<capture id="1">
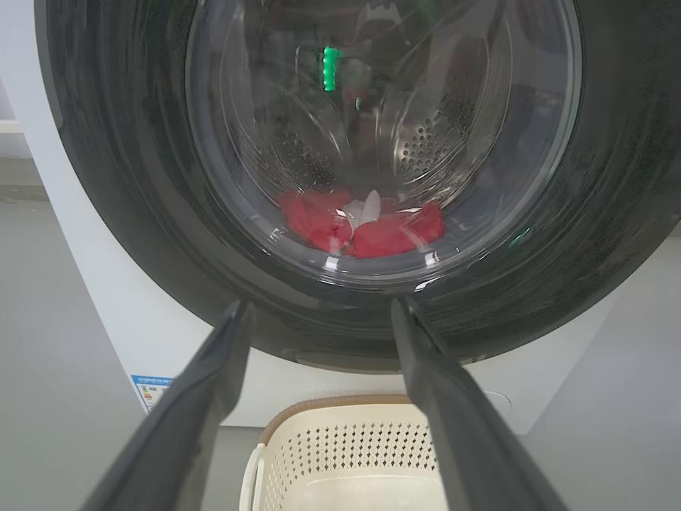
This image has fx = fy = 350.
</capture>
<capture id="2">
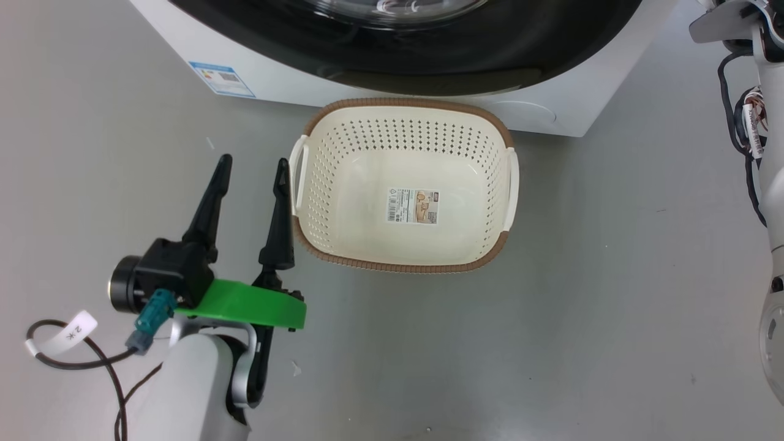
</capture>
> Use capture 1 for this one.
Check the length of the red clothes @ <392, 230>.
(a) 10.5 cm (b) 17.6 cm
(a)
